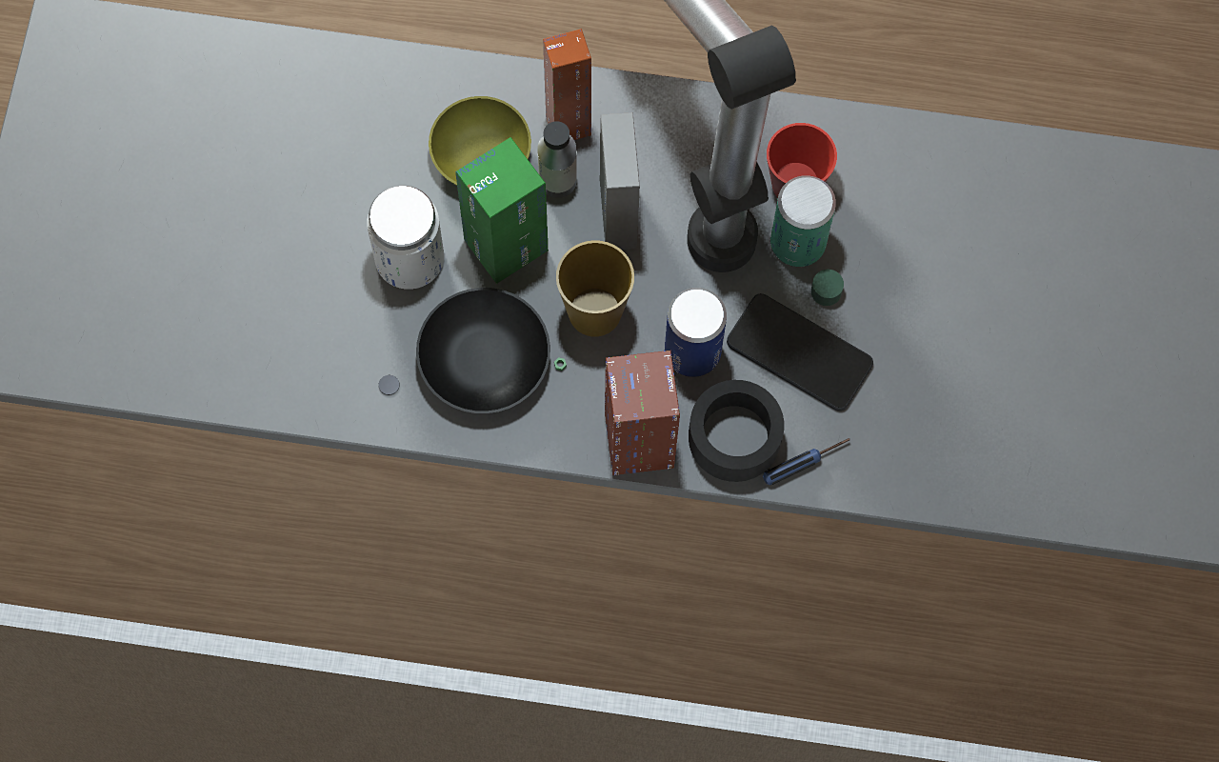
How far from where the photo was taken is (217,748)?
2.672m

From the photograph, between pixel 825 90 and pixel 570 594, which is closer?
pixel 570 594

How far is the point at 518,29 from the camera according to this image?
387.5cm

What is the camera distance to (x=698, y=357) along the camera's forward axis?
2676 millimetres

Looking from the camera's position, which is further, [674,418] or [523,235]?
[523,235]

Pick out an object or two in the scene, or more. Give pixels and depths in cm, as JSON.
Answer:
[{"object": "box", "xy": [619, 179], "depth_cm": 262.7}, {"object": "coin", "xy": [389, 385], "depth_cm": 273.3}]

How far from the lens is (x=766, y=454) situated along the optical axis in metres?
2.661

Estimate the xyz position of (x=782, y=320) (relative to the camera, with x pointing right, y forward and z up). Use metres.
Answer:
(0.201, 2.757, 0.070)

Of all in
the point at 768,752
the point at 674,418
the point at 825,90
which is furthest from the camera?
the point at 825,90

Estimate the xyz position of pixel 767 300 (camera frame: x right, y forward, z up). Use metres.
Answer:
(0.184, 2.766, 0.094)

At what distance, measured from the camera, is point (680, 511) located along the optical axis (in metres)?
3.606

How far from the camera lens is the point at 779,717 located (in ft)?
7.106

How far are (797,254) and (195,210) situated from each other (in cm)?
71.2

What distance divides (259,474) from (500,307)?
38.79 inches

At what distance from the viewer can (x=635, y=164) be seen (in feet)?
8.638

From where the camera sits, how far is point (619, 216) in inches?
106.32

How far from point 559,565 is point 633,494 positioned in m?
0.158

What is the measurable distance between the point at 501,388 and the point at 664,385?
0.267m
